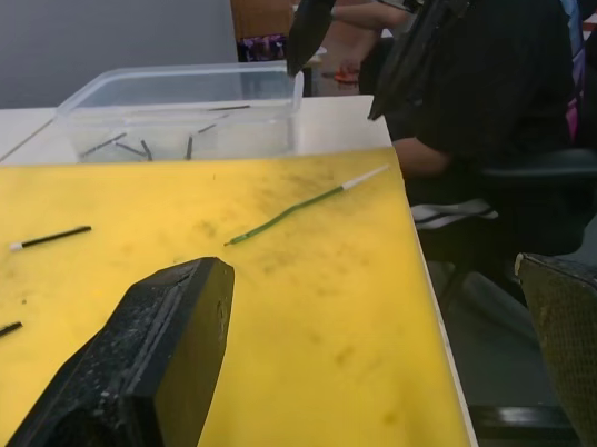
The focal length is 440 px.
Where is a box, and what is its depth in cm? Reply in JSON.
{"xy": [201, 127], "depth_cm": 37.6}
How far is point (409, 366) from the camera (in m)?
0.206
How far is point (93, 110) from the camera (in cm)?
36.7
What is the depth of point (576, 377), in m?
0.077
